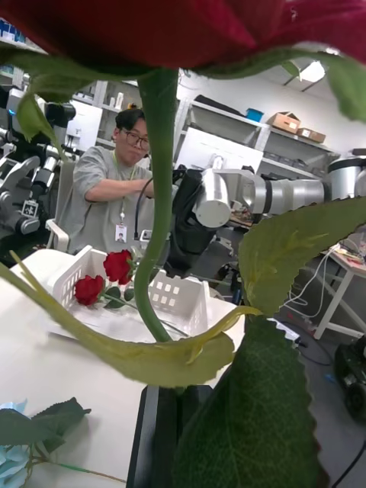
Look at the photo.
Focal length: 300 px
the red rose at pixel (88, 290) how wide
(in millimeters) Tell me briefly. Close to 65 mm.
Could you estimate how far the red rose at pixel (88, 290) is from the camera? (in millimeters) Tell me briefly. Roughly 749 mm from the viewpoint.
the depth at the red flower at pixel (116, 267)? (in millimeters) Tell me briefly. Approximately 708 mm.
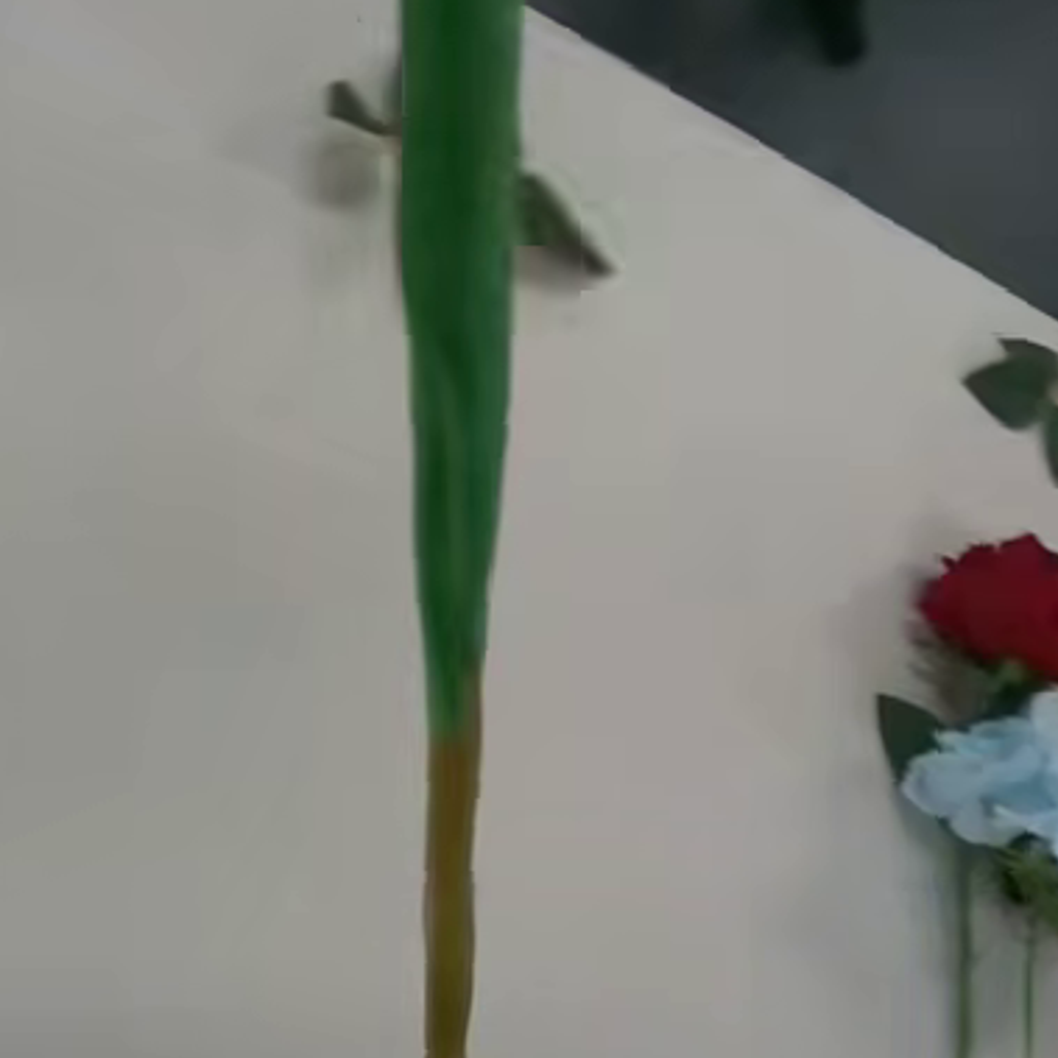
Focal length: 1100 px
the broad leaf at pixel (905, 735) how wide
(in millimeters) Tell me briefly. Close to 27 mm.
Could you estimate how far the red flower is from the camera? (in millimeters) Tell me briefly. Roughly 515 mm from the viewpoint.
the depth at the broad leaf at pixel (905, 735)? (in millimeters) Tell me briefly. Approximately 519 mm.
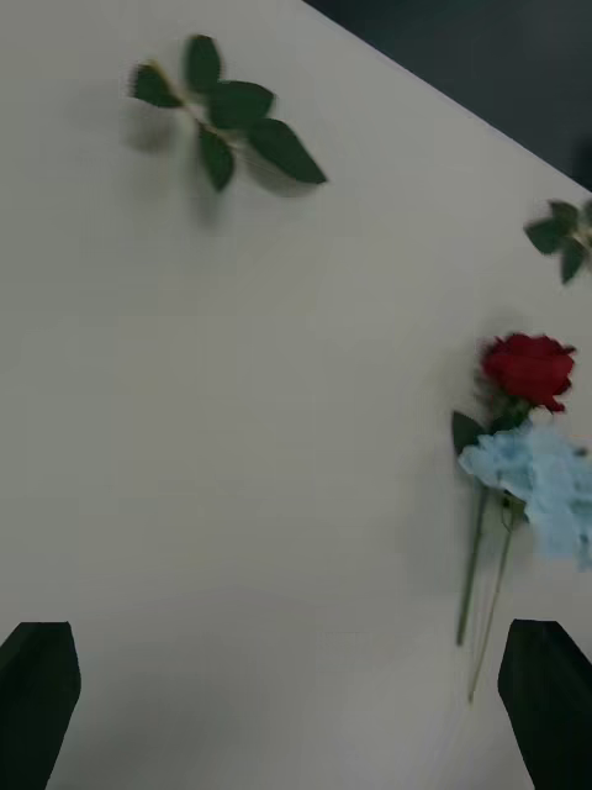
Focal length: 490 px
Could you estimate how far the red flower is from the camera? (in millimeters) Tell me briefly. Roughly 441 mm from the viewpoint.
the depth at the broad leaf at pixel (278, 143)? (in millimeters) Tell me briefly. Approximately 338 mm.
